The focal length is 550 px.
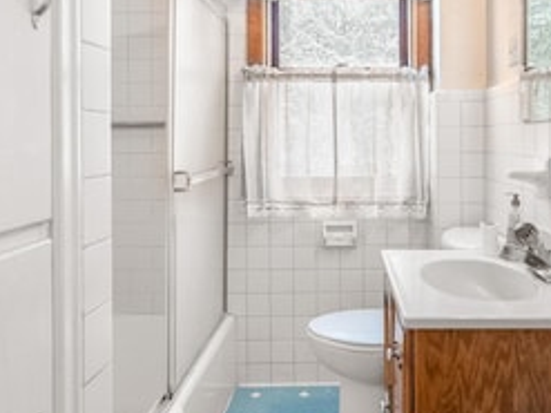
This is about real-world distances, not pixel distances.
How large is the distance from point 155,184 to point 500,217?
129 cm

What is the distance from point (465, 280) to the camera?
1.67 m

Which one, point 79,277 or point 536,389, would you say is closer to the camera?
point 79,277

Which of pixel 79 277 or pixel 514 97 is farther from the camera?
pixel 514 97

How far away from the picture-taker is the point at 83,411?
954 mm

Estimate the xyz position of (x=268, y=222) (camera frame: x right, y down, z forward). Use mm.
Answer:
(-11, 55, 2653)

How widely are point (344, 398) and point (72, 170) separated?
1.56m

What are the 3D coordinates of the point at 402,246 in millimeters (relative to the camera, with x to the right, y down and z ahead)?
(615, 173, 2567)

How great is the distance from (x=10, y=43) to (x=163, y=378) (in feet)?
4.96

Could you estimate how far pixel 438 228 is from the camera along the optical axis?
243cm

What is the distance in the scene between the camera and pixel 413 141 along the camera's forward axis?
2.45 meters

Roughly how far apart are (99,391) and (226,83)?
6.03 ft

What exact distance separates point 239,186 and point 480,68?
1244mm

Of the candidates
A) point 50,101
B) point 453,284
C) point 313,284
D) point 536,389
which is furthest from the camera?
point 313,284

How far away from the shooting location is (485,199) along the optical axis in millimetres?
2339

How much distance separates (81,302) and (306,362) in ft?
6.36

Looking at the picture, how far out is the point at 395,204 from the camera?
8.27ft

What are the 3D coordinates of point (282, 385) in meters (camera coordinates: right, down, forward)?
(0.06, 0.81, 2.72)

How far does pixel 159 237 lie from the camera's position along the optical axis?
6.55 feet

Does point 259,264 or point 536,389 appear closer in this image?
point 536,389

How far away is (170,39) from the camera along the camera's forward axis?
6.47 ft

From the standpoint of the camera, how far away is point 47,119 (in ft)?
2.59

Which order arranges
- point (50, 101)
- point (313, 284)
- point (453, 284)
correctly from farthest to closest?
point (313, 284)
point (453, 284)
point (50, 101)
